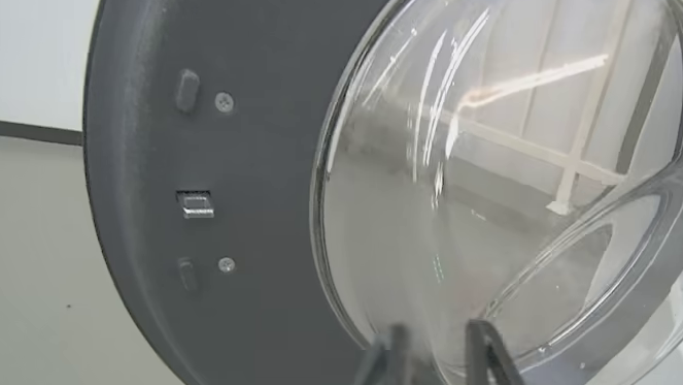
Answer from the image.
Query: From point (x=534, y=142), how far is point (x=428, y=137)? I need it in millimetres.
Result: Roughly 51 mm in a straight line.
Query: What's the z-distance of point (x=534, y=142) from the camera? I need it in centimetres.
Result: The camera is 21.7 cm from point (x=534, y=142).
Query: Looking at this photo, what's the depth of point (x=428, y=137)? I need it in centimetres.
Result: 20.7 cm from the camera.
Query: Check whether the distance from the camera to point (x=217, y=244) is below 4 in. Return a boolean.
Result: False
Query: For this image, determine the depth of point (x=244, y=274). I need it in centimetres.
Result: 23.1 cm or so.
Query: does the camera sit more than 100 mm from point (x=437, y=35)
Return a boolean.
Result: True
